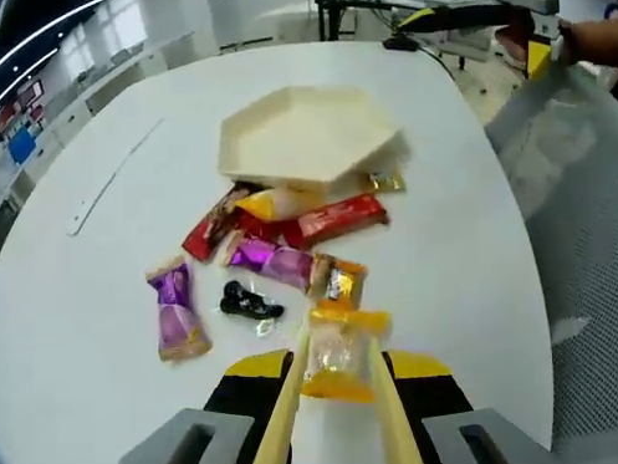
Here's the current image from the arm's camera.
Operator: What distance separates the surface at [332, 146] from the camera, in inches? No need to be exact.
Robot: 11 inches.
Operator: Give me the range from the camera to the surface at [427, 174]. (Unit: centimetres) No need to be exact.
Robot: 25 centimetres.
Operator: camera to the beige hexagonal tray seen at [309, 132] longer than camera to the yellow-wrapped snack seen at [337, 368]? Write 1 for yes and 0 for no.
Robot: 1
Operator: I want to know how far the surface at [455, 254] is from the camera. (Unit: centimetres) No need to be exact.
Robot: 19 centimetres.
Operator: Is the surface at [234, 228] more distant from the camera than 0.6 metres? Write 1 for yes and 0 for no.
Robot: 0
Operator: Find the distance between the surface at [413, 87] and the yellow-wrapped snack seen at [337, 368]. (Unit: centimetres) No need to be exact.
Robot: 45 centimetres.
